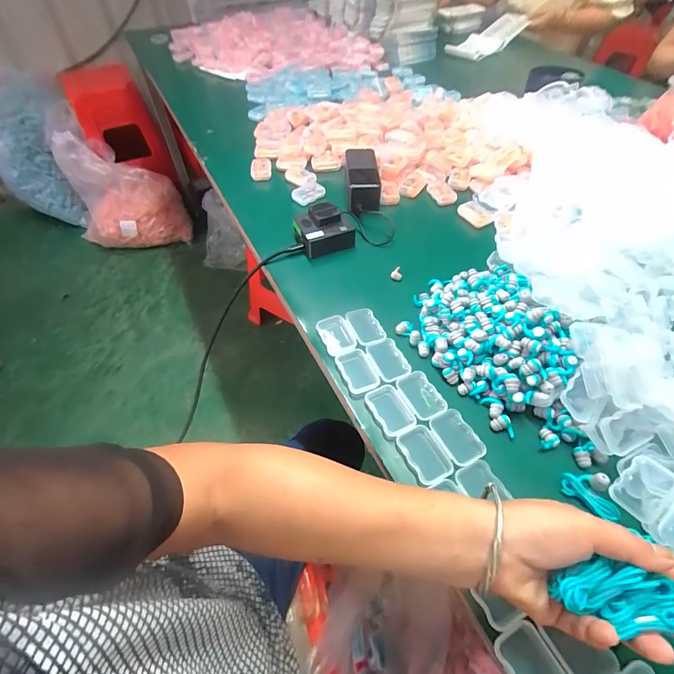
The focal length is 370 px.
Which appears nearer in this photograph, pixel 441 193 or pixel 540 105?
pixel 441 193

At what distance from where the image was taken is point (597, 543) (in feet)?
0.746

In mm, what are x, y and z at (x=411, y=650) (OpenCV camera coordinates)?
(125, 523, 613)

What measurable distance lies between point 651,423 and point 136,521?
0.455m

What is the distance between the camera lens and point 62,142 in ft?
5.471

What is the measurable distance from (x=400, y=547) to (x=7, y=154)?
2473mm

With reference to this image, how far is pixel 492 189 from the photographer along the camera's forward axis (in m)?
0.630

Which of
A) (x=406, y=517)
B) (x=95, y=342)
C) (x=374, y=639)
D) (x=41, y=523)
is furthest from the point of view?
(x=95, y=342)

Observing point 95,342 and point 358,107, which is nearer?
point 358,107

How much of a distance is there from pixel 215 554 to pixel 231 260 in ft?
4.775

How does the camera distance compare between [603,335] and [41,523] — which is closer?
[41,523]

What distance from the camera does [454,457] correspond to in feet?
1.197

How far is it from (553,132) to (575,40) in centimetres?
96.3

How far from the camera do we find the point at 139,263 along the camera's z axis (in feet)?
5.738

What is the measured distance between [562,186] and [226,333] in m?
1.152

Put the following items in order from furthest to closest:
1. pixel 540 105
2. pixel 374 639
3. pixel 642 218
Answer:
1. pixel 540 105
2. pixel 374 639
3. pixel 642 218

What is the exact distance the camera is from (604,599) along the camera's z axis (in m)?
0.228

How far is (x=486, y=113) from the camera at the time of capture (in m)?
0.728

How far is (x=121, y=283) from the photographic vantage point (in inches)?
64.74

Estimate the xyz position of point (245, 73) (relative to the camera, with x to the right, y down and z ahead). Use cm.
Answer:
(-25.8, -74.9, 104.3)

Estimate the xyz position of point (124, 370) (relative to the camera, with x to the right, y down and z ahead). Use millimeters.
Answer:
(-781, 125, 1351)

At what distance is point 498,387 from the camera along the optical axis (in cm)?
39.2

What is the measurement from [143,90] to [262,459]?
2247 mm
